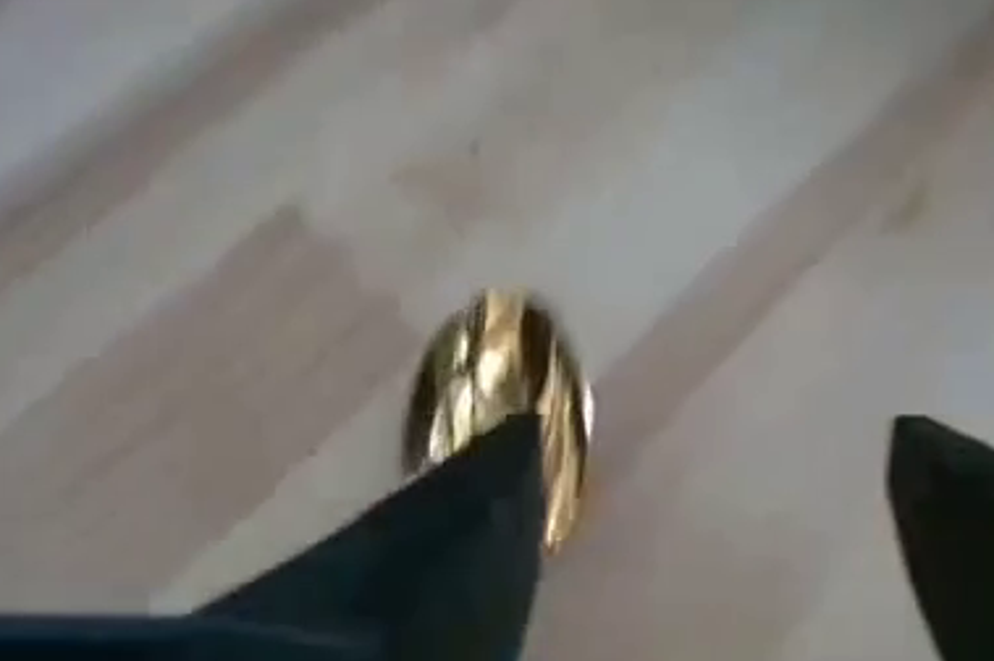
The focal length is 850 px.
left or right from the fingertips to the loose gold spoon at (x=502, y=376)	Left
the loose gold spoon at (x=502, y=376) along-axis offset from the jaw tips	61 mm
